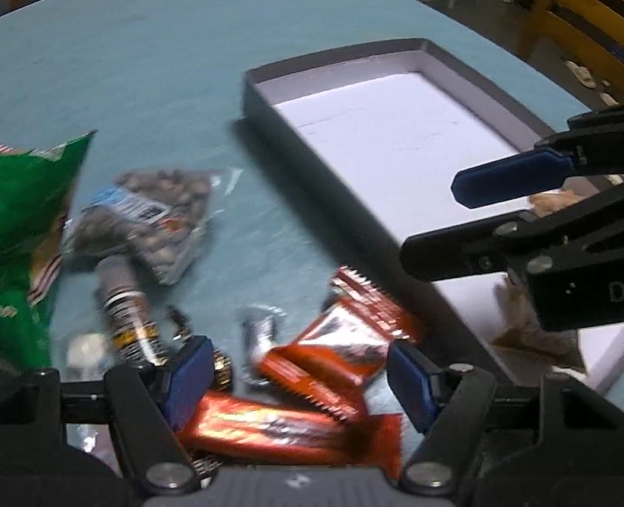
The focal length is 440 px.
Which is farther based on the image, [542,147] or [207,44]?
[207,44]

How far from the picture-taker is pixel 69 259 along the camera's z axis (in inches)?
9.10

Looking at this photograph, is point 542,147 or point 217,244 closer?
point 542,147

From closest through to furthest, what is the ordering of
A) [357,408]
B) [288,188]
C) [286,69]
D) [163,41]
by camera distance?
[357,408] < [288,188] < [286,69] < [163,41]

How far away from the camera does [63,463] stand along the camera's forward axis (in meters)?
0.054

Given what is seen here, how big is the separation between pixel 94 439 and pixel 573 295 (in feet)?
0.625

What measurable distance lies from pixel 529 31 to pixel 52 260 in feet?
4.344

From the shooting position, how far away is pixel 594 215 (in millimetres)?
100

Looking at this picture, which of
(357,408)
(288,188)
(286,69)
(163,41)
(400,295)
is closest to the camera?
(357,408)

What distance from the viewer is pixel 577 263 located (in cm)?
9.2

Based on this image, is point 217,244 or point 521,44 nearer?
point 217,244

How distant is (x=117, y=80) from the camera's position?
34.0 centimetres

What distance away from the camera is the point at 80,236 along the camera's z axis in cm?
21.7

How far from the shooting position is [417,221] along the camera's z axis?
0.277 metres

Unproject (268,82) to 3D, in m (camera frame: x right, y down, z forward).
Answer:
(-0.032, -0.128, 0.310)

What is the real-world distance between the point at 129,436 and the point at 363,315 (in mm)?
156

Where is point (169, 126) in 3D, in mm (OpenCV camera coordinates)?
(-107, -96, 308)

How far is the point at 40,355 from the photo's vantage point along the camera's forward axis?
17.7cm

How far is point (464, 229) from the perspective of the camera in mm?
142

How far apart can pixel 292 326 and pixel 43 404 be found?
0.162 metres

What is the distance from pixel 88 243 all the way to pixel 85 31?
1.075 ft

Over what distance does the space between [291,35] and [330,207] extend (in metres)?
0.248

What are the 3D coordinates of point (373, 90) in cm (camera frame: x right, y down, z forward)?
(5.5, -14.1, 36.0)
